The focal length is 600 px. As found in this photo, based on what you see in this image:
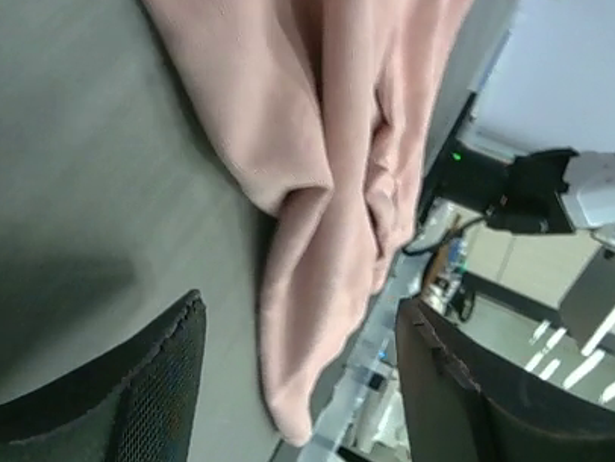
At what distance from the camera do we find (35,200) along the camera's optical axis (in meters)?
0.098

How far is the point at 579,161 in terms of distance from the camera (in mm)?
581

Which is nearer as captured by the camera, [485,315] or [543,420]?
[543,420]

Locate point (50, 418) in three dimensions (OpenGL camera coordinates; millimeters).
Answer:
(-31, -22, -71)

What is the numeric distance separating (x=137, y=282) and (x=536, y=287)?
15.375 ft

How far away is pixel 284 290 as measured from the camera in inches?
9.57

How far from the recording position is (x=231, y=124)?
0.133 m

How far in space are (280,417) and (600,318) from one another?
1.058 metres

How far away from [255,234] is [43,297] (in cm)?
10.0

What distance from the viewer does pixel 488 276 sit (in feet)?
14.764

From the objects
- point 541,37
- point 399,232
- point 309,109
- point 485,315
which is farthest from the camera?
point 485,315

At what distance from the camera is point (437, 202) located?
0.651m

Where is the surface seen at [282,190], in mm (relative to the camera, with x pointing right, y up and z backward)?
(-8, 12, -182)

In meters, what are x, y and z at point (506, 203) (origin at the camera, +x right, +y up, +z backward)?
(0.207, 0.028, -0.615)

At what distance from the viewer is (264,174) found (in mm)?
163

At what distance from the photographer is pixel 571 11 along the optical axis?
0.766 metres

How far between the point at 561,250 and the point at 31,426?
190.54 inches

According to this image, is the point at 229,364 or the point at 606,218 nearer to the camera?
the point at 229,364

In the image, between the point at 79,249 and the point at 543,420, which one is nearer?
the point at 543,420

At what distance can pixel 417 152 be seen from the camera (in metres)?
0.365

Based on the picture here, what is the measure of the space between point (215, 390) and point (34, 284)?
0.462ft

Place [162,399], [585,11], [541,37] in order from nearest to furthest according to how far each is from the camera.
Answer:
1. [162,399]
2. [585,11]
3. [541,37]

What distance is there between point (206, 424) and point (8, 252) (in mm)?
167
